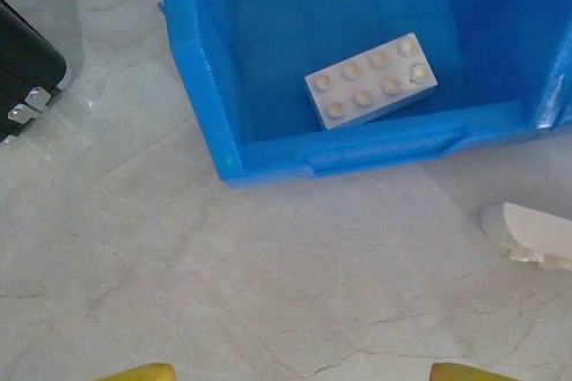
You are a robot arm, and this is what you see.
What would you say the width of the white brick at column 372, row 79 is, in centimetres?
3.5 centimetres
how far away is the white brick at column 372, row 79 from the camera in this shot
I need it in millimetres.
239 millimetres
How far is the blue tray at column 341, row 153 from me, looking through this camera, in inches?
8.1 inches
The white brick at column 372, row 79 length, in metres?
0.064 metres
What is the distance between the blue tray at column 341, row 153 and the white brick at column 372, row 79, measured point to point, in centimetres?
5.9 centimetres
